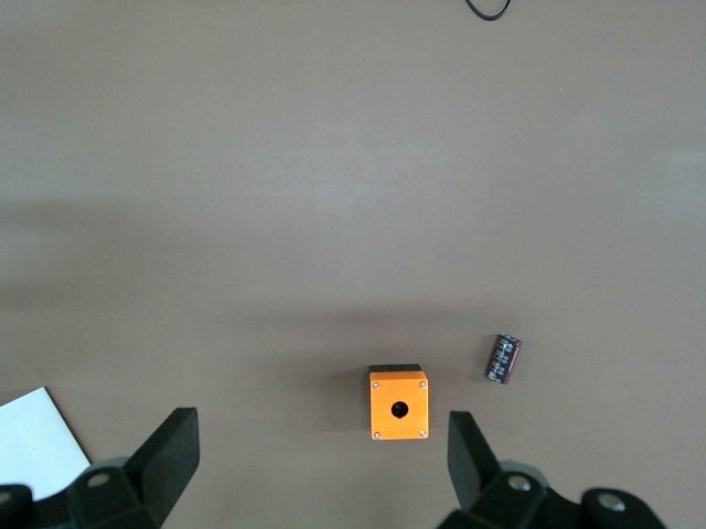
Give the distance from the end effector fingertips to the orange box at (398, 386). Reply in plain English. The distance from the fingertips to the orange box at (398, 386) is 386mm.
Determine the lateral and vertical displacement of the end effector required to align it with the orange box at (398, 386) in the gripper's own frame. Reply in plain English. To line the gripper up with the orange box at (398, 386) in its own frame, it should move 68mm right and 133mm down.
